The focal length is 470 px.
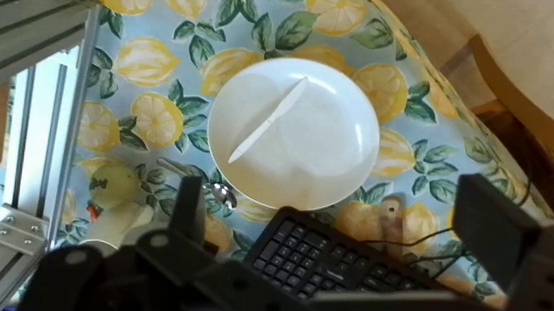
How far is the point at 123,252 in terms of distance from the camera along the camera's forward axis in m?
0.12

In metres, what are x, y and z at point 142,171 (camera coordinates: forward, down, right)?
(0.675, 0.024, -0.197)

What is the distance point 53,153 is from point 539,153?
765mm

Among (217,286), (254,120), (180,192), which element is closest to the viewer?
(217,286)

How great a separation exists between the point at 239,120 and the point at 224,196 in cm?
12.0

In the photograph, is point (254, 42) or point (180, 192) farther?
point (254, 42)

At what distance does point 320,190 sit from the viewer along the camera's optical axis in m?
0.64

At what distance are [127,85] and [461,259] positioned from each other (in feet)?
1.69

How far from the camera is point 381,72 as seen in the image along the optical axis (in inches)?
22.42

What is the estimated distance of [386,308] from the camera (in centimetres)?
9.6

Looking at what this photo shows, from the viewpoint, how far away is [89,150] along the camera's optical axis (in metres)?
0.67

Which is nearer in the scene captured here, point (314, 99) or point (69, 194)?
point (314, 99)

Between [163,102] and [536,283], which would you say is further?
[163,102]

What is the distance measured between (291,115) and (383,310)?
0.51m

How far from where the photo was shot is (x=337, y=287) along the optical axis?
69.4cm

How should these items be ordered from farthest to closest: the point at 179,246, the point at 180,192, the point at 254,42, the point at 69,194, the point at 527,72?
the point at 527,72, the point at 69,194, the point at 254,42, the point at 180,192, the point at 179,246

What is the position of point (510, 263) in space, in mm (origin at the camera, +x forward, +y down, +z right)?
(135, 30, 64)

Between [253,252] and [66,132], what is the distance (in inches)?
12.08

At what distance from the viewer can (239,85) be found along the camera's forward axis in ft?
1.89

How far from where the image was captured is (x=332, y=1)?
1.753 ft

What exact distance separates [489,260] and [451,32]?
124.8cm

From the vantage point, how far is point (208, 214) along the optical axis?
699mm

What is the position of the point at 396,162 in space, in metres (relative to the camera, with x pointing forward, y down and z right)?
(0.620, 0.008, 0.154)
